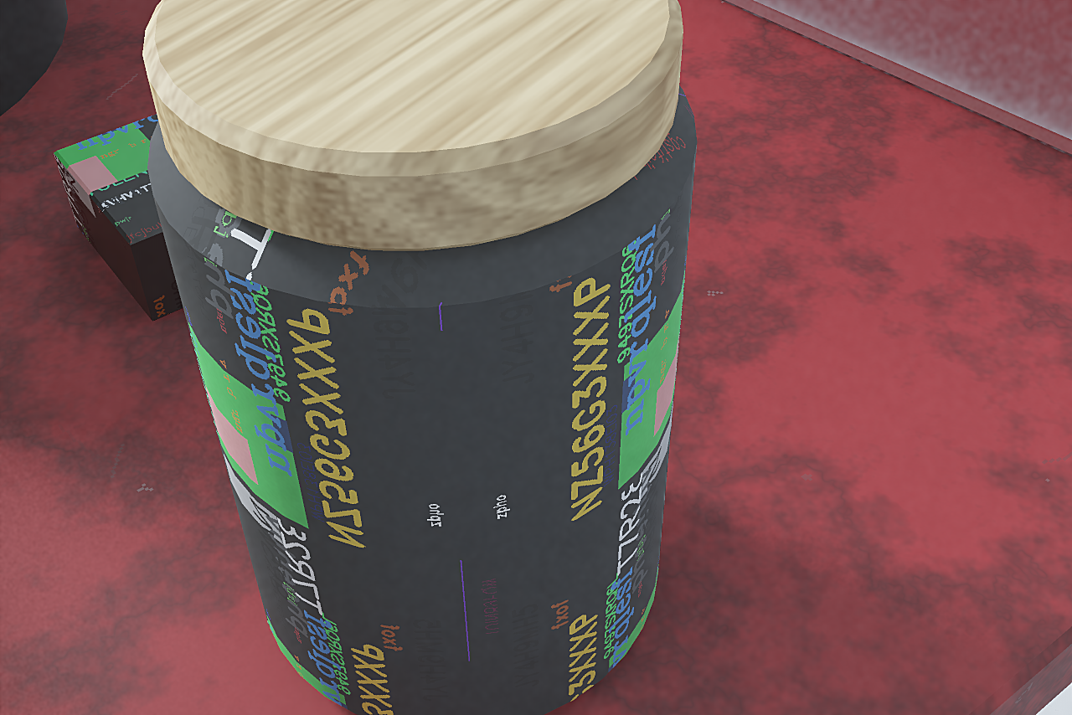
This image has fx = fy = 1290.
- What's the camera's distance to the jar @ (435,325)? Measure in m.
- 0.165 m
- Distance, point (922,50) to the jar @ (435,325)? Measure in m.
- 0.262 m
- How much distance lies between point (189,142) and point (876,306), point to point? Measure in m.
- 0.209 m
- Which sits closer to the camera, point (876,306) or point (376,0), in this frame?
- point (376,0)
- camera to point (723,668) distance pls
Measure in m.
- 0.251 m
